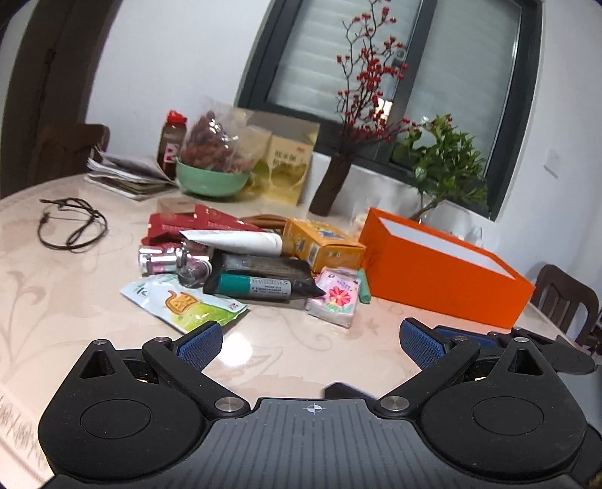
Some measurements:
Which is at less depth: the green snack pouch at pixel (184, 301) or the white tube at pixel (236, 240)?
green snack pouch
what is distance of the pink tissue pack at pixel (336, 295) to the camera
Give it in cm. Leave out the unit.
32.6
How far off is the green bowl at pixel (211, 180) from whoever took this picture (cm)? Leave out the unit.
54.7
